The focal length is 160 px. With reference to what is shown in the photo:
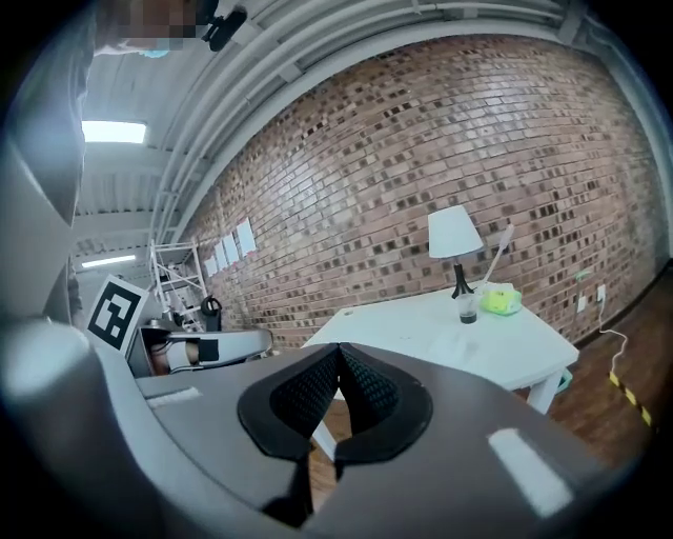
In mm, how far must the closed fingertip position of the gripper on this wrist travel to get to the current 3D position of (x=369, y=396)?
47

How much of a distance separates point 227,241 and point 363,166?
4.694ft

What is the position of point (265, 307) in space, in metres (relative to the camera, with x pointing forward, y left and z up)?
(1.274, 0.631, -0.367)

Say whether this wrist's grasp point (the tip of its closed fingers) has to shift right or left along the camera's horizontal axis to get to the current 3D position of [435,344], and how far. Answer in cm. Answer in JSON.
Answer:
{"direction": "right", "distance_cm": 26.7}

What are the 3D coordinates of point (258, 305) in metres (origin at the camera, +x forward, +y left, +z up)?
(1.316, 0.724, -0.364)

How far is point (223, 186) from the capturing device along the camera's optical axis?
136.6 centimetres

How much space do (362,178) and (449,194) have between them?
45.7 cm

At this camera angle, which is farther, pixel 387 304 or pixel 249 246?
pixel 249 246

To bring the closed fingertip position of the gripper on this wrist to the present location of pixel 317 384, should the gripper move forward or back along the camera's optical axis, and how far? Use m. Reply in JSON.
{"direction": "back", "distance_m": 0.029}

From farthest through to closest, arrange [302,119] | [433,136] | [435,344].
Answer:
[302,119]
[433,136]
[435,344]

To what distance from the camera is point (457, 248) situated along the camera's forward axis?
1.522 ft

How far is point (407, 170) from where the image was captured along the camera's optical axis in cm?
70.0

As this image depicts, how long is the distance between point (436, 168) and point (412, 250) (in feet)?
1.406

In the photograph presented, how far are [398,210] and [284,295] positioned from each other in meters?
0.960

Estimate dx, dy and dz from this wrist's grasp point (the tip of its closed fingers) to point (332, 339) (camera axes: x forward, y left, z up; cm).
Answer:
(48.9, 1.7, -24.1)

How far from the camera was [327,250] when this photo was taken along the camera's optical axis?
3.117ft

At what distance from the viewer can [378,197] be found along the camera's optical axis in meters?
0.784

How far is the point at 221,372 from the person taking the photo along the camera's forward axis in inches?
2.31

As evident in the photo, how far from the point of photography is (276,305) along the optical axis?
47.75 inches

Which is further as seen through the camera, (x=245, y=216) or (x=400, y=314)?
(x=245, y=216)

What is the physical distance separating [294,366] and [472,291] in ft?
2.402

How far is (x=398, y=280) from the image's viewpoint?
804 mm

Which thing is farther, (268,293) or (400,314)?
(268,293)

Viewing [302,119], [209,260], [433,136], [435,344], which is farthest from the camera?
[209,260]

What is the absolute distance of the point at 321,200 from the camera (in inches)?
36.31

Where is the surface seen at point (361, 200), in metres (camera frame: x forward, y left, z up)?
(0.824, -0.122, 0.352)

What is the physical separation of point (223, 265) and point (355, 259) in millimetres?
1479
